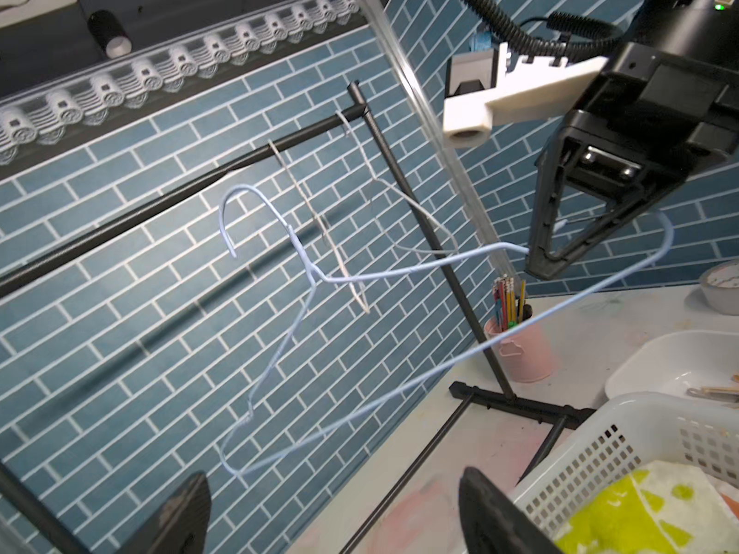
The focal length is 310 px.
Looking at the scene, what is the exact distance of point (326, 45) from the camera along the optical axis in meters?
0.809

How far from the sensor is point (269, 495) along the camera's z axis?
0.597m

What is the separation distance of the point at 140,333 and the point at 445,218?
0.795 metres

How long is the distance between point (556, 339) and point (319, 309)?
512 millimetres

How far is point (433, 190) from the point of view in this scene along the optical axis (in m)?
0.924

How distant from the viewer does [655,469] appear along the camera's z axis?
0.352m

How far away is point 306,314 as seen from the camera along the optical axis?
0.692 metres

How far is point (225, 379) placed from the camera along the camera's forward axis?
0.580 metres

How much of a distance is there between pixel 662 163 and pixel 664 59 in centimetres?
4.5

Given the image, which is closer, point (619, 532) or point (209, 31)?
point (619, 532)

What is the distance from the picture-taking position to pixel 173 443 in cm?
51.8

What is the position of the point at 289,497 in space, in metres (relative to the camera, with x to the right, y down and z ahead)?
(-0.171, 0.439, 0.618)

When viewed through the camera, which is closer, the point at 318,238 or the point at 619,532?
the point at 619,532

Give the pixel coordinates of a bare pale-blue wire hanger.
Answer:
[379,274]

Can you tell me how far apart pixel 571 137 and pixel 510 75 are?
0.053m

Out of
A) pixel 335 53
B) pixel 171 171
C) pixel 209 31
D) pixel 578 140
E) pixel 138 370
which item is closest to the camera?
pixel 578 140

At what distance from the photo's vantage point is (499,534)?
0.227 ft

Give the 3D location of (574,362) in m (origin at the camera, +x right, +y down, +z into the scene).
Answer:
(0.375, 0.151, 0.619)
